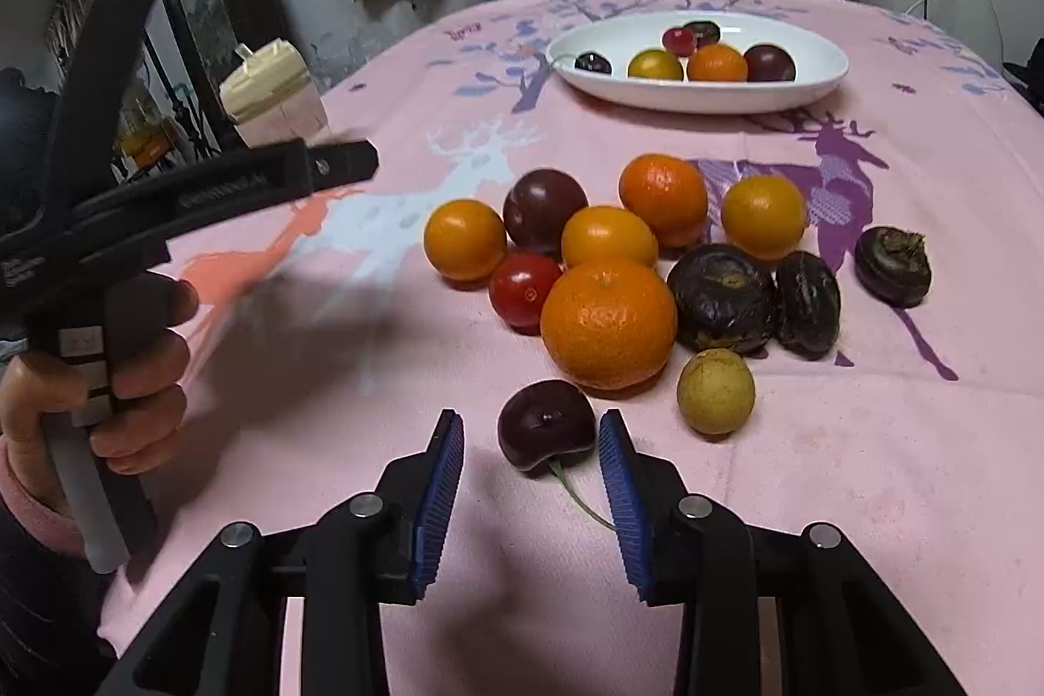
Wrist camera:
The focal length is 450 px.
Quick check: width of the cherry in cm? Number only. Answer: 3.0
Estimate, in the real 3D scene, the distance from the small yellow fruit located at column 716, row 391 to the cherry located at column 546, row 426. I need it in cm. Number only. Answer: 5.0
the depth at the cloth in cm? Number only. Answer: 10.6
